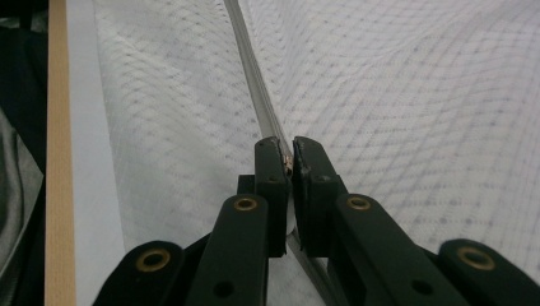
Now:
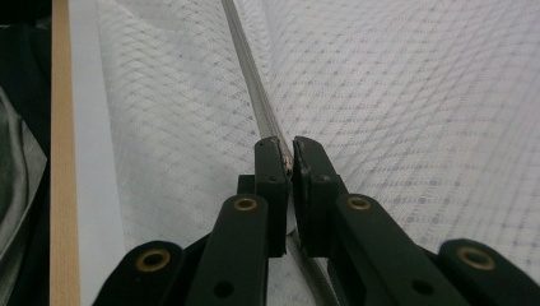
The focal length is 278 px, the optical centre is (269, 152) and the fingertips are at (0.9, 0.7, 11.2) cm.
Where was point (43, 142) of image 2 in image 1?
[38, 156]
